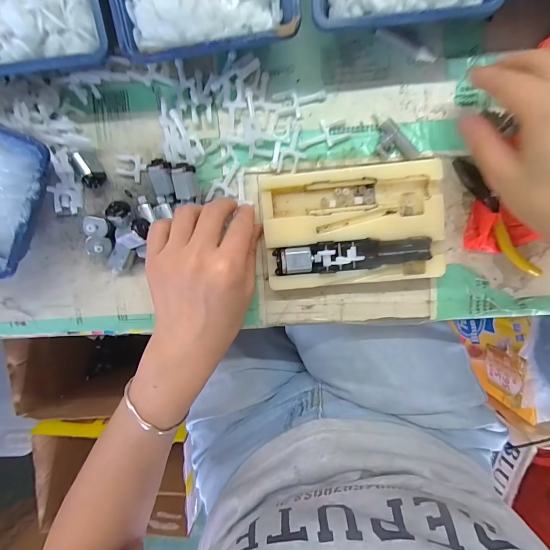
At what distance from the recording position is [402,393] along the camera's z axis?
31.7 centimetres

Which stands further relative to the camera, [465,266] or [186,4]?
[465,266]

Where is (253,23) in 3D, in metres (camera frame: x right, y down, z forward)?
(-0.015, -0.174, 0.221)

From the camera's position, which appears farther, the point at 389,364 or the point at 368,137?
the point at 389,364

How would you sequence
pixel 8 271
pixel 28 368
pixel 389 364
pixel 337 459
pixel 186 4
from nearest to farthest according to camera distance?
pixel 186 4 < pixel 8 271 < pixel 337 459 < pixel 389 364 < pixel 28 368

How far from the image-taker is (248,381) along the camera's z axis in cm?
38.3

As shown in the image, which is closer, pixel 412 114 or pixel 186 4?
pixel 186 4

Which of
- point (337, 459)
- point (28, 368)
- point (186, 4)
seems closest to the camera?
point (186, 4)

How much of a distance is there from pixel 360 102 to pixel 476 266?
0.17 m

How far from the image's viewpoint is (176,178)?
0.25 m

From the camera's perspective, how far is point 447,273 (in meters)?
0.27

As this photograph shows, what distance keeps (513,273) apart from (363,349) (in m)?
0.14

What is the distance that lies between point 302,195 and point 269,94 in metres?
0.08

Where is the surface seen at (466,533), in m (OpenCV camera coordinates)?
(0.116, 0.157, 0.195)

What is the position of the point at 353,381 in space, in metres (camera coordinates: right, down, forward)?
(0.081, 0.110, 0.331)

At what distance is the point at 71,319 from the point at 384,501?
293 millimetres

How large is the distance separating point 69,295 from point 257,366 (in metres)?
0.21

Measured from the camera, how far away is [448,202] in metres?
0.27

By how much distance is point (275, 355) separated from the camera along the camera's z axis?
1.332 ft

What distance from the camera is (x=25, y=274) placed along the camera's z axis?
0.28m

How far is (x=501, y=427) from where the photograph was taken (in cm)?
35.4

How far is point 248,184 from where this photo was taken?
26.8 centimetres

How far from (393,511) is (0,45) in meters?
0.42
